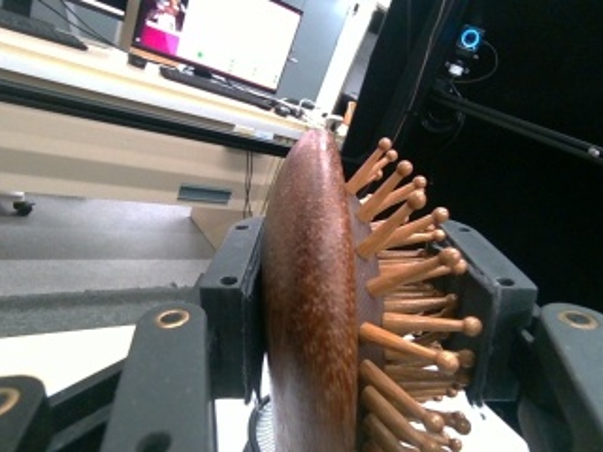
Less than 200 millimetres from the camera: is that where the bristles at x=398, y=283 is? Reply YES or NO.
YES
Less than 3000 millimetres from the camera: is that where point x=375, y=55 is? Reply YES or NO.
YES
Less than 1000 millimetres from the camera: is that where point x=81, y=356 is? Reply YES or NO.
YES
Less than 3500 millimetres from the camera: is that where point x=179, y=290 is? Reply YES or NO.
YES
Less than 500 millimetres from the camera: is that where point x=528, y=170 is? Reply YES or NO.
NO
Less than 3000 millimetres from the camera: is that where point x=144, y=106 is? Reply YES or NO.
YES
